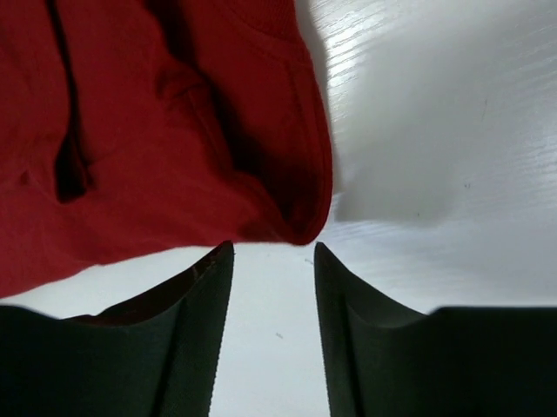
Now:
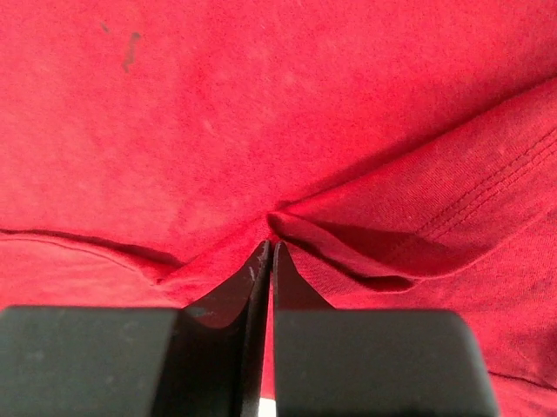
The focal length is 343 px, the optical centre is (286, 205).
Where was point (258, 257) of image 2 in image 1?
on the gripper
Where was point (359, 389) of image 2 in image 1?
on the gripper
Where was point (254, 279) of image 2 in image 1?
on the gripper
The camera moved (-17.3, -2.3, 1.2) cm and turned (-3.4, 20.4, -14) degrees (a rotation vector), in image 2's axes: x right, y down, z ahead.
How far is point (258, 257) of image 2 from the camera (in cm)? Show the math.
Match in image 1: it moves with the camera, so can't triangulate
Depth by eye ≈ 12.5 cm
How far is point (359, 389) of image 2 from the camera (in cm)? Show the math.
Match in image 1: it moves with the camera, so can't triangulate
Depth by eye ≈ 3.0 cm
